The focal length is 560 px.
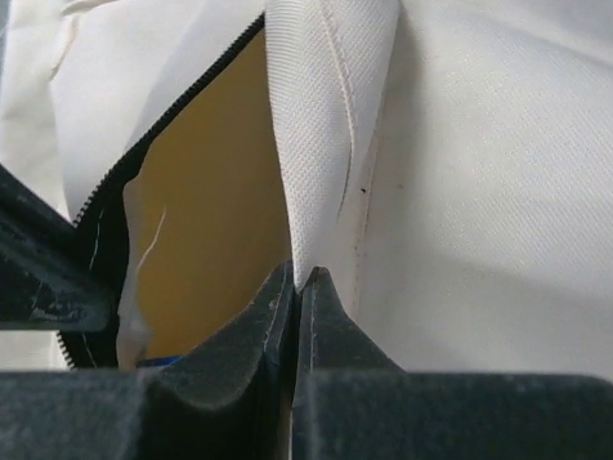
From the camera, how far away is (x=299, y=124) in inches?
5.17

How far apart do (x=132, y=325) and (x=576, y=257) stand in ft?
0.406

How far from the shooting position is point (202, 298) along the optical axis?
0.176 meters

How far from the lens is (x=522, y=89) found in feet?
0.521

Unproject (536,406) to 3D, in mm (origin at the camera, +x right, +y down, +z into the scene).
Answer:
(13, 10, 32)

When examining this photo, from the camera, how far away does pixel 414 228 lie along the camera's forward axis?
0.544 feet

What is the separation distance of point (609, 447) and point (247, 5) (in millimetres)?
204

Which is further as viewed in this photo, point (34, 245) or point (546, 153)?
point (546, 153)

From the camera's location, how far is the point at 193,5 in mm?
221

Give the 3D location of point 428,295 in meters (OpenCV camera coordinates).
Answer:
(0.036, 0.019, 0.164)

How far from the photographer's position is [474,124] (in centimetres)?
16.2

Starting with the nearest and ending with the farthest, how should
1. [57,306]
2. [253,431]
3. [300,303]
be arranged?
[253,431]
[300,303]
[57,306]

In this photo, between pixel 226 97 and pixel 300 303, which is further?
pixel 226 97

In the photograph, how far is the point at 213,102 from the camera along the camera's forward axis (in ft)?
0.518

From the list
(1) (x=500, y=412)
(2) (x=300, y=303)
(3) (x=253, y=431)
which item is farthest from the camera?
(2) (x=300, y=303)

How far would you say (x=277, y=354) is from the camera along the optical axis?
0.283 ft

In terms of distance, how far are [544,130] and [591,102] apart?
1.5cm

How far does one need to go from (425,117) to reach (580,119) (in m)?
0.043

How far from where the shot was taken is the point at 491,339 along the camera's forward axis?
0.513 ft

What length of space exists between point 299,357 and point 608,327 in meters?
0.101

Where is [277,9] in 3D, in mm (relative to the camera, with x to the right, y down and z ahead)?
(-7, -57, 142)

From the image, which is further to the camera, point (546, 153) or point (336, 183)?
point (546, 153)

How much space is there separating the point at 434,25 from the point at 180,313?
4.70 inches
